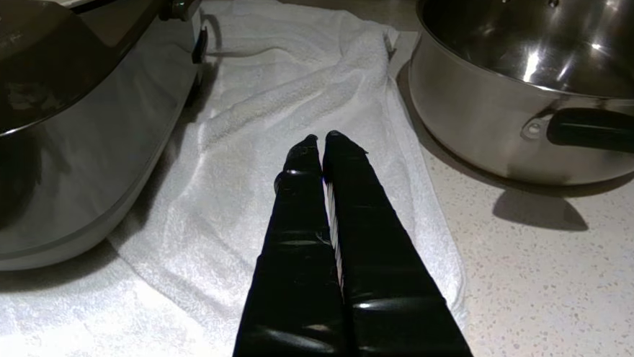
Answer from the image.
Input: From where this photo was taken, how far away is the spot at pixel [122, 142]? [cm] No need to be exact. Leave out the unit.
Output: 30
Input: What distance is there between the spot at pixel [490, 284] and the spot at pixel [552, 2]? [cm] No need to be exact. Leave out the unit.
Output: 34
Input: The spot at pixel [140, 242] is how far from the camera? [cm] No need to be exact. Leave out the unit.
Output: 35
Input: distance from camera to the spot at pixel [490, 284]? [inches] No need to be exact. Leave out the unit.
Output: 14
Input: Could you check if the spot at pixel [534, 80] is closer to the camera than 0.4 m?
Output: No
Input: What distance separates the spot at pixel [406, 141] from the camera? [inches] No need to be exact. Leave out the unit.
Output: 18
